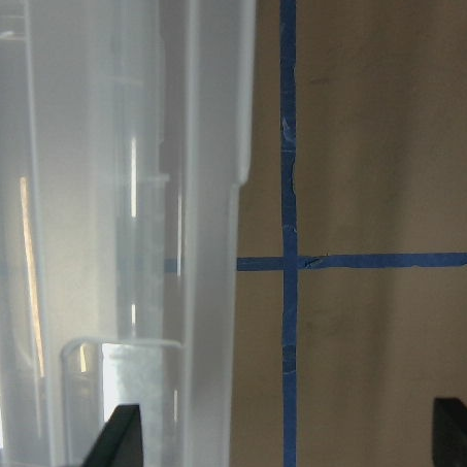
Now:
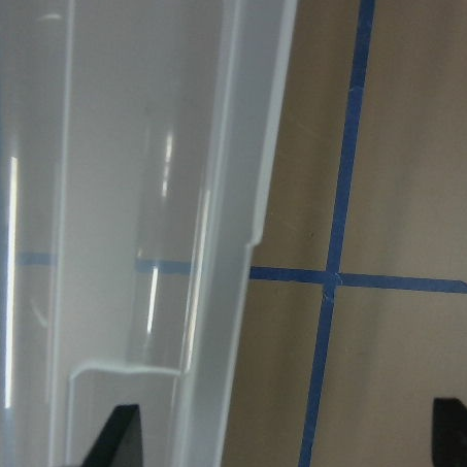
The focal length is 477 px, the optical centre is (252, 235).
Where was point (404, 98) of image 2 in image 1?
out of view
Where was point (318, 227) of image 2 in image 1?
out of view
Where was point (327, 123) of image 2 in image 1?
out of view
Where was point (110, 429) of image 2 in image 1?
on the gripper
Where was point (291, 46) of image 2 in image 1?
out of view
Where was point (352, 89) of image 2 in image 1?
out of view
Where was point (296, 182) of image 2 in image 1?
out of view
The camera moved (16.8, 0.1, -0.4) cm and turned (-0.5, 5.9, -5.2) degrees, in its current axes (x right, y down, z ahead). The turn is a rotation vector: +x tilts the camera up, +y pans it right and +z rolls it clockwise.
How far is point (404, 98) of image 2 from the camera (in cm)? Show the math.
Same point in image 1: out of view, so can't triangulate
Depth by eye ≈ 32.8 cm
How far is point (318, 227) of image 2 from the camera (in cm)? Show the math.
Same point in image 1: out of view, so can't triangulate
Depth by eye ≈ 34.7 cm
